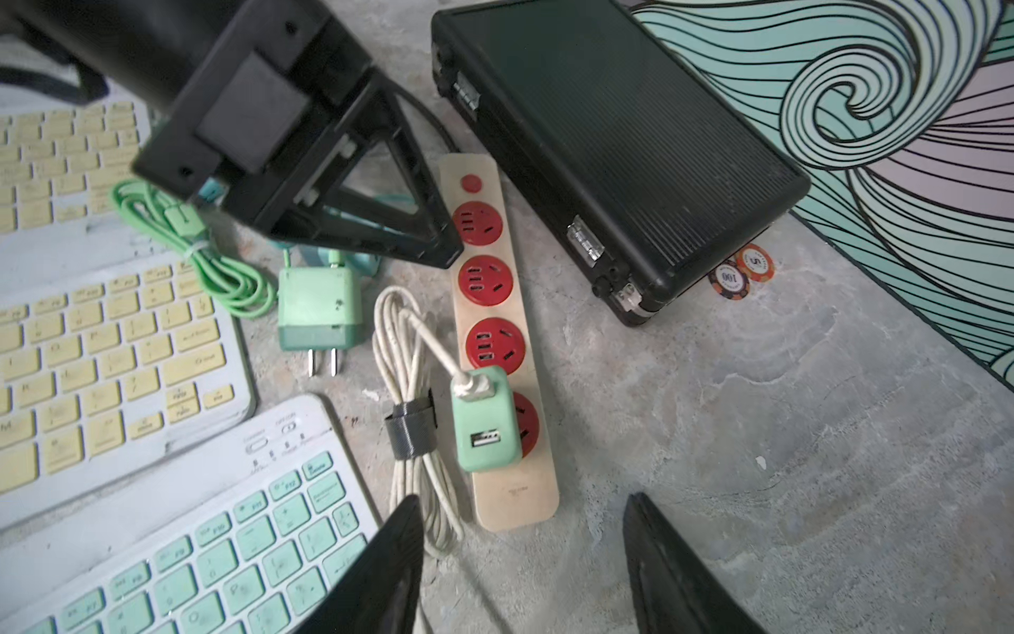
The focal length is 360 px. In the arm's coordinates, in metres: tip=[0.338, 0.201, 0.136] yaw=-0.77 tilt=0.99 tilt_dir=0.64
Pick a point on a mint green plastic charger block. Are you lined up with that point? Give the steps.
Mint green plastic charger block: pixel (485, 422)
Where the gripper would land, going straight down: (466, 520)
Error right in the image ≈ -0.002 m
Error up in the image ≈ 0.034 m
Image right, in the arm's axes = (cos(yaw), sin(yaw)) = (cos(-0.77), sin(-0.77)) = (0.718, -0.696)
Image up, in the arm's axes = (-sin(yaw), cos(yaw)) = (0.696, 0.718)
Move = error right × image right + error up × image up = -0.002 × (0.718, -0.696) + 0.034 × (0.696, 0.718) = (0.022, 0.026) m
New position = tip + move = (0.338, 0.201) + (0.022, 0.026) = (0.360, 0.227) m
Length of the move = √(0.022² + 0.026²) = 0.034 m
Lined up (within 0.02 m)? 0.034 ≥ 0.02, so no
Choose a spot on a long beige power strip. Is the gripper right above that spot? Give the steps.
Long beige power strip: pixel (515, 494)
Where the gripper would land, going straight down: (466, 520)
Error right in the image ≈ 0.022 m
Error up in the image ≈ 0.012 m
Image right, in the arm's axes = (cos(yaw), sin(yaw)) = (cos(-0.77), sin(-0.77)) = (0.718, -0.696)
Image up, in the arm's axes = (-sin(yaw), cos(yaw)) = (0.696, 0.718)
Move = error right × image right + error up × image up = 0.022 × (0.718, -0.696) + 0.012 × (0.696, 0.718) = (0.024, -0.007) m
New position = tip + move = (0.338, 0.201) + (0.024, -0.007) = (0.362, 0.194) m
Length of the move = √(0.024² + (-0.007)²) = 0.025 m
Lined up (within 0.02 m)? 0.025 ≥ 0.02, so no
